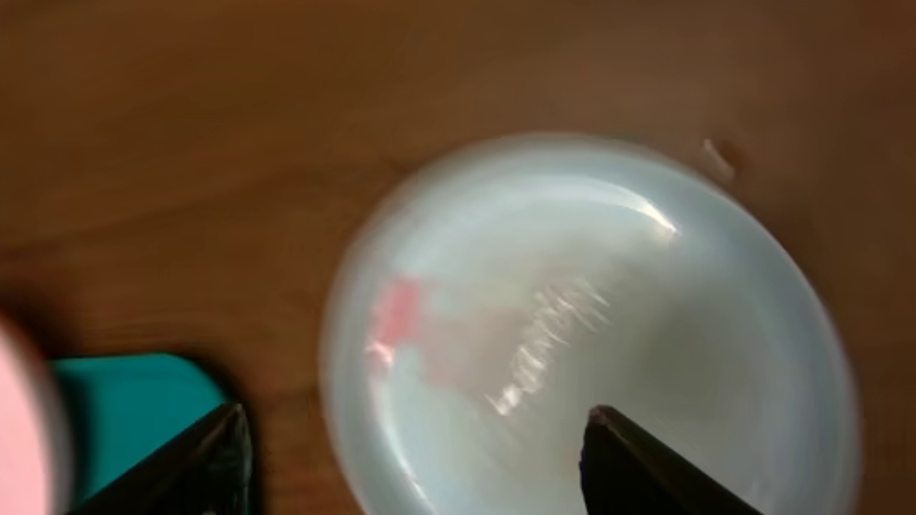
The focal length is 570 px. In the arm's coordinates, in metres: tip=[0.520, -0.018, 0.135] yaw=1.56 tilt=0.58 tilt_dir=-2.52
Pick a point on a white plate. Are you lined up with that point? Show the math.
White plate: pixel (563, 284)
Where the gripper would land: (543, 324)
Offset right in the picture ≈ 0.008 m
Offset up in the picture ≈ 0.017 m
Picture right, in the arm's axes = (cos(yaw), sin(yaw)) = (cos(1.56), sin(1.56)) = (0.011, 1.000)
Picture up, in the arm's axes = (-sin(yaw), cos(yaw)) = (-1.000, 0.011)
Move = offset right × picture right + offset up × picture up = 0.008 × (0.011, 1.000) + 0.017 × (-1.000, 0.011) = (-0.017, 0.008) m
New position = tip + move = (0.520, -0.018) + (-0.017, 0.008) = (0.503, -0.010) m
Length of the move = √((-0.017)² + 0.008²) = 0.019 m
Lined up (within 0.02 m)? 0.019 < 0.02, so yes
